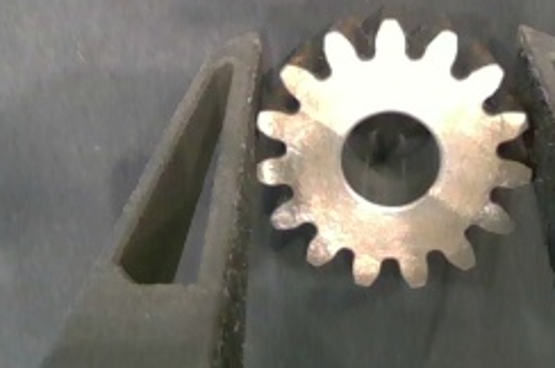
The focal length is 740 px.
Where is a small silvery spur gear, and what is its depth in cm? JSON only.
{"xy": [401, 87], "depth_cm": 10.2}
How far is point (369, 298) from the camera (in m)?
0.14
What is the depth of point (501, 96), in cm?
10.7
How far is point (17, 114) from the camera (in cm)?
13.8
